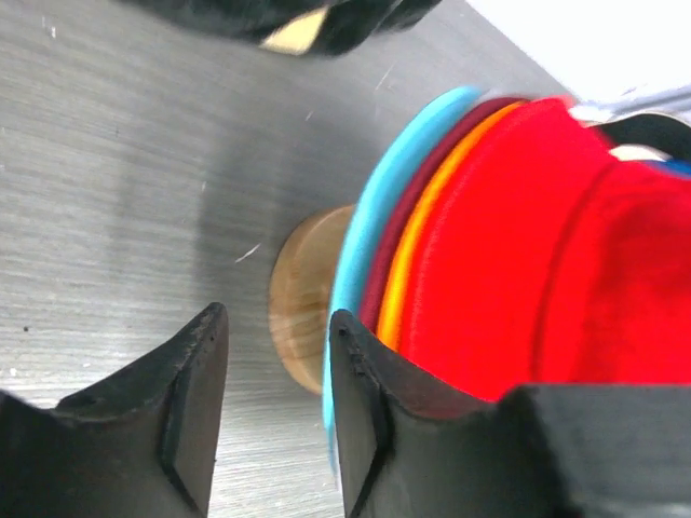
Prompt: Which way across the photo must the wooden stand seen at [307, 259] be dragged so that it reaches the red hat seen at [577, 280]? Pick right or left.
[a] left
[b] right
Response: [b] right

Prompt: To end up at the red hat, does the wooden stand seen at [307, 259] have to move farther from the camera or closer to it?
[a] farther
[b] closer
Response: [b] closer

